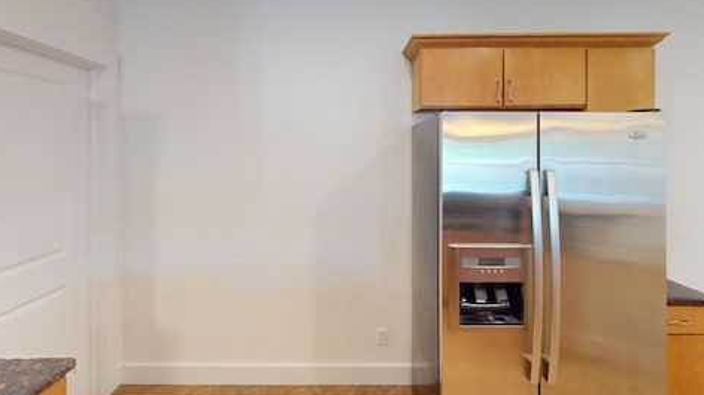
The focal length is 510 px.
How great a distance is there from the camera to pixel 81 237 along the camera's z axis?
3.01 metres

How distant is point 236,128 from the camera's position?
3.33 meters

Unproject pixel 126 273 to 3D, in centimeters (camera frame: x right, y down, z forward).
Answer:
(-148, 50, 334)

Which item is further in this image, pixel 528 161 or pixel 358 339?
pixel 358 339

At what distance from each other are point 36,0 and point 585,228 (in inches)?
109

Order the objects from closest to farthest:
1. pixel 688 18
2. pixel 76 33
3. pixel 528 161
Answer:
1. pixel 528 161
2. pixel 76 33
3. pixel 688 18

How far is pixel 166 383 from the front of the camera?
333 cm

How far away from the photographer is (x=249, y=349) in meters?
3.36

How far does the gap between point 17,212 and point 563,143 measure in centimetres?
258

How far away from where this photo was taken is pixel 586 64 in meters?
2.75

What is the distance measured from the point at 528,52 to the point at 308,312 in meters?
2.07

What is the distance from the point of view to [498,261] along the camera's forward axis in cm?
231

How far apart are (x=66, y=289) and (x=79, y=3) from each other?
1599 mm

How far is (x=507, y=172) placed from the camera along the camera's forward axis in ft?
7.55

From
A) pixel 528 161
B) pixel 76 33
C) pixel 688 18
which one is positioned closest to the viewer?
pixel 528 161

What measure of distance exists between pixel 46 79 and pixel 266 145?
1.26 meters

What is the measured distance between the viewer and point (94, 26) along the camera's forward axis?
2984mm

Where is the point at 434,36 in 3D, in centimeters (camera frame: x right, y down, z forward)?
(44, -85, 271)

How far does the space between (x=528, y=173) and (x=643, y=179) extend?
0.53m

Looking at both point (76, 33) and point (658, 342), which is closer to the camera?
point (658, 342)

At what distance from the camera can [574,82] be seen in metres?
2.75

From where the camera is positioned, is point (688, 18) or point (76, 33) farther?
point (688, 18)

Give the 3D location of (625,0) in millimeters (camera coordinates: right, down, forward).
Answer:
(1773, -1276, 3316)
